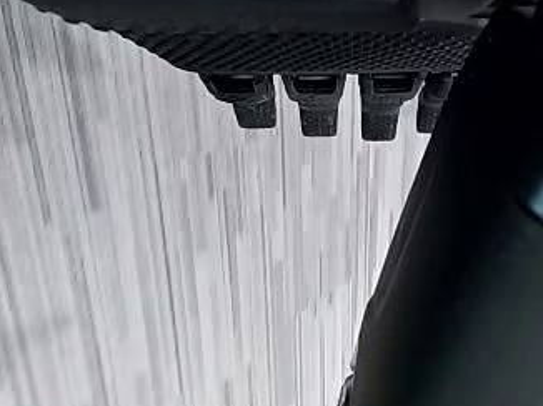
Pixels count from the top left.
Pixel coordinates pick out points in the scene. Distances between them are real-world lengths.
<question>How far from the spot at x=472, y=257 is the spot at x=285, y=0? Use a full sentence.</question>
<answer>A straight line from the spot at x=285, y=0 to the spot at x=472, y=257 would be 4.0 centimetres long.</answer>
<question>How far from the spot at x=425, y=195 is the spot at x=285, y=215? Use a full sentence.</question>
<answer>A straight line from the spot at x=285, y=215 to the spot at x=425, y=195 would be 109.0 centimetres long.</answer>
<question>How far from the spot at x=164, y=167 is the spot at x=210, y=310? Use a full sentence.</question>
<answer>A straight line from the spot at x=210, y=310 to the spot at x=164, y=167 would be 32.2 centimetres long.</answer>
